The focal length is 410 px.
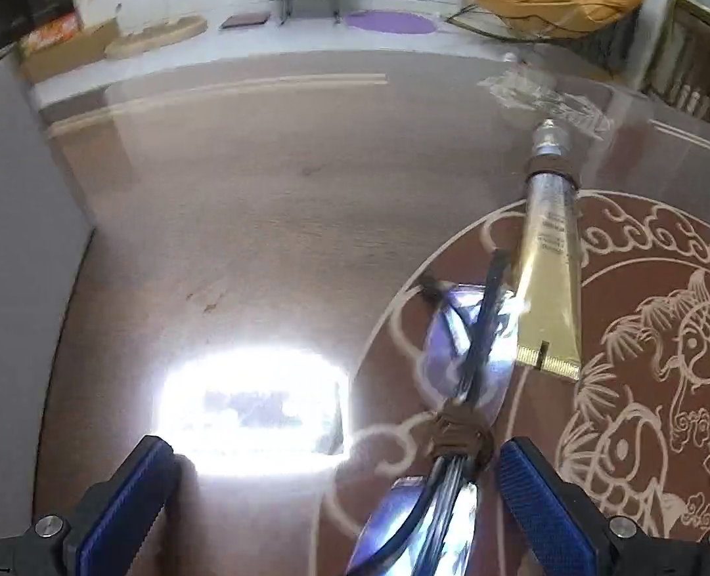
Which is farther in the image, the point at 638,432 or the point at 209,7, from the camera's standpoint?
the point at 209,7

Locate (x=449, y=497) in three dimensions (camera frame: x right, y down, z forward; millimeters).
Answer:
(22, 47, 81)

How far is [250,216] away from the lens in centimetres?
17.2

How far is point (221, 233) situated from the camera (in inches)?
6.50

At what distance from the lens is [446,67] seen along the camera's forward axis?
0.952 feet

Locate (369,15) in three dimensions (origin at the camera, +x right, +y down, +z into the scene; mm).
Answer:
(107, -1625, 2015)

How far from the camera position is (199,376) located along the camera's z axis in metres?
0.12

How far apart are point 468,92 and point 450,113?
43 mm

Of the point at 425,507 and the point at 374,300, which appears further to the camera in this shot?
the point at 374,300

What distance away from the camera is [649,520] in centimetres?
9.6

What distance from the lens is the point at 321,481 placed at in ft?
0.35

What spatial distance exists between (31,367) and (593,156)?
319mm

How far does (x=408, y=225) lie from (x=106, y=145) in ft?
0.65

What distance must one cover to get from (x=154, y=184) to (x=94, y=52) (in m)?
2.63

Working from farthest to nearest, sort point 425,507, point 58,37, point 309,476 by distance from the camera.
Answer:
point 58,37 > point 309,476 > point 425,507

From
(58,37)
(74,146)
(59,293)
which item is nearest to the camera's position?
(59,293)

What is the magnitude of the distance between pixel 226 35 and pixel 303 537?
2.44 meters

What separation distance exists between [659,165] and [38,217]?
378 millimetres

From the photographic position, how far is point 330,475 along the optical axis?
0.11 metres

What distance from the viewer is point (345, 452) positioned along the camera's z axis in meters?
0.11

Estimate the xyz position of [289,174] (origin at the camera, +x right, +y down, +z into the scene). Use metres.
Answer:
(-0.031, -0.055, 0.190)

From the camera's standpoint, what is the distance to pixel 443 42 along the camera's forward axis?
176.6cm

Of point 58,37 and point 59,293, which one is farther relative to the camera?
point 58,37
